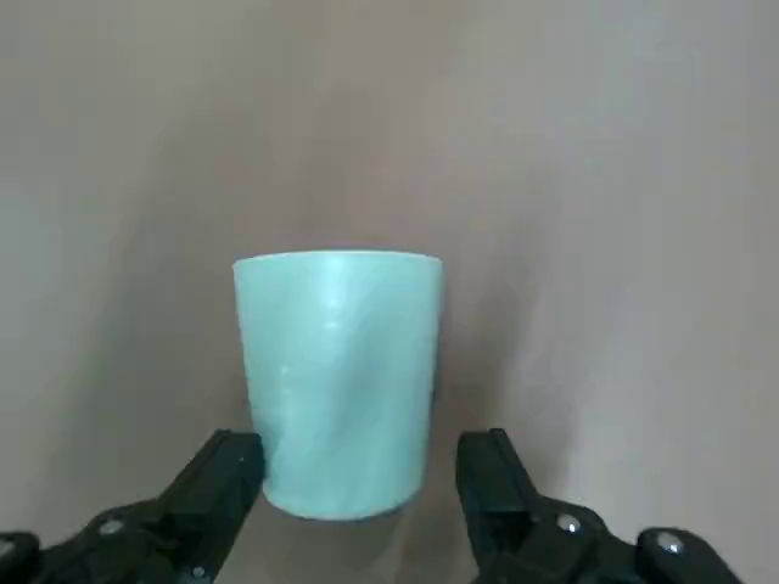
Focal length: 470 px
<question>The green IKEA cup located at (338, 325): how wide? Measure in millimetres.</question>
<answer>59 mm</answer>
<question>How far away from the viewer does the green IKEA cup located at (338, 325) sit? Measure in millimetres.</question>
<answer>134 mm</answer>
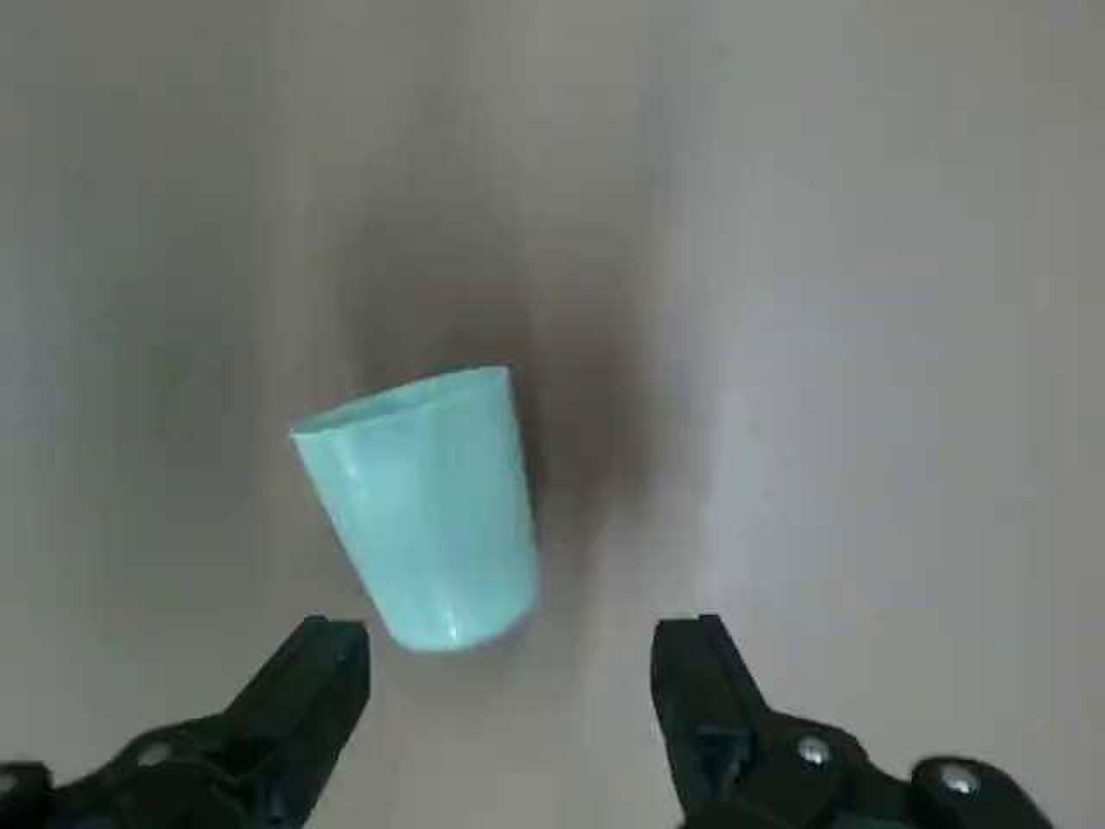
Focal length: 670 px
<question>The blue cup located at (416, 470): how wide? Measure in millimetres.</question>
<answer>63 mm</answer>
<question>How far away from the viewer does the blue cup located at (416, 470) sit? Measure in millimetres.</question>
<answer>204 mm</answer>
